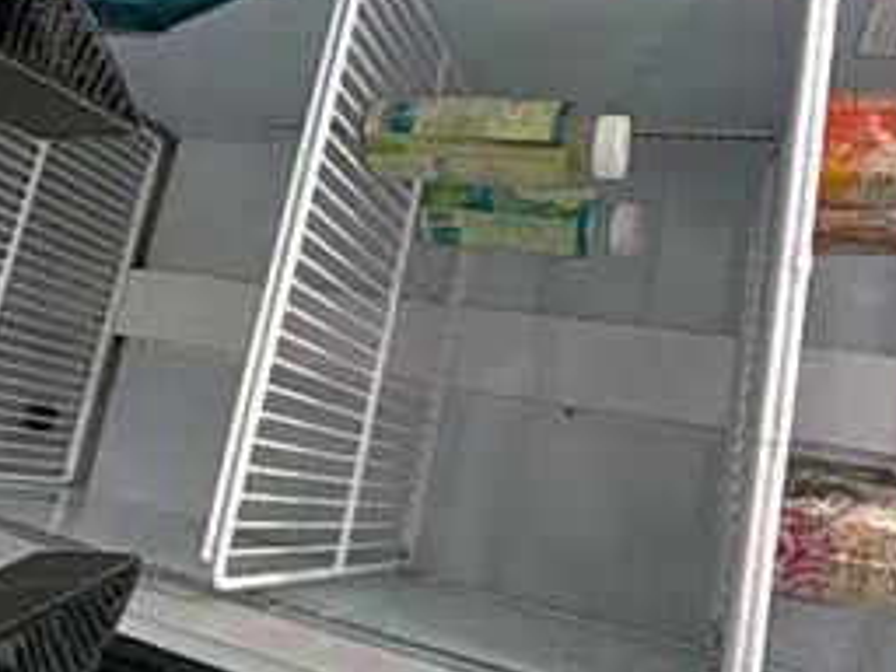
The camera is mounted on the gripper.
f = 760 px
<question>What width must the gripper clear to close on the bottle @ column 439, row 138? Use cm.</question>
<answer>Something like 5.4 centimeters.</answer>
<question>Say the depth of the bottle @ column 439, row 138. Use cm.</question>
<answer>About 50.7 centimeters.</answer>
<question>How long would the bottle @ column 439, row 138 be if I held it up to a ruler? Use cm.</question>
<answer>Probably 17.5 centimeters.</answer>
